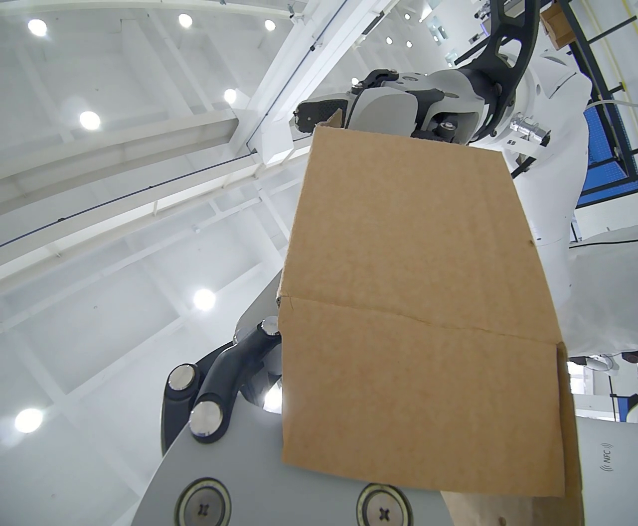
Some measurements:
1. Is it the carton at [413, 309] or point [160, 230] that's closer to the camera?
carton at [413, 309]
2. From the camera's point of view, which is nearer: point [318, 48] or point [261, 240]?
point [318, 48]
3. Looking at this photo, what's the depth of point [270, 248] in feet? A rough figure will do. Digits only.
14
